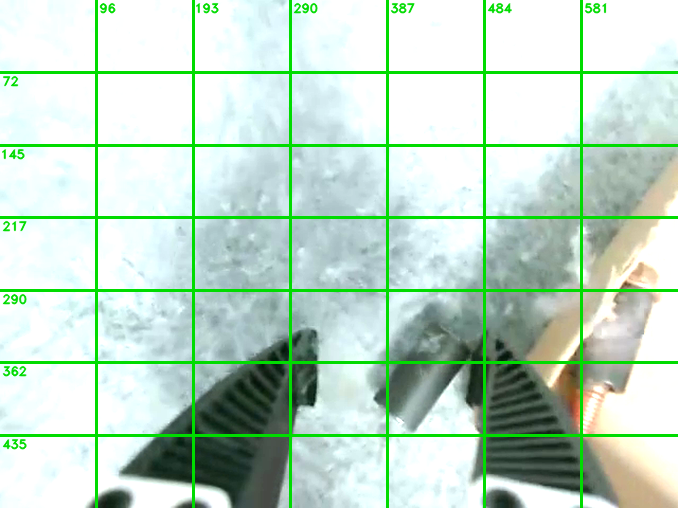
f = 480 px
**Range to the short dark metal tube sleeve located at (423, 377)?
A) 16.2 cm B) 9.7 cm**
A

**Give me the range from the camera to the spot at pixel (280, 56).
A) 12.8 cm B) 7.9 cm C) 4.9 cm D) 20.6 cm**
D

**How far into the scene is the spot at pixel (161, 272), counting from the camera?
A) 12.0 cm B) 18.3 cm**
B

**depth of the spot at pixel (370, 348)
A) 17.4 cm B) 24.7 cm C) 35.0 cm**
A

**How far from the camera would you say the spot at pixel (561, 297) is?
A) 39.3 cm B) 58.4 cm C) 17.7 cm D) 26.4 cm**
C

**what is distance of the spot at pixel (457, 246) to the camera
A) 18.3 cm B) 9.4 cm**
A

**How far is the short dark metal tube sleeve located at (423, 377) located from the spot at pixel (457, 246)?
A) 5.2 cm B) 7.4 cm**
A

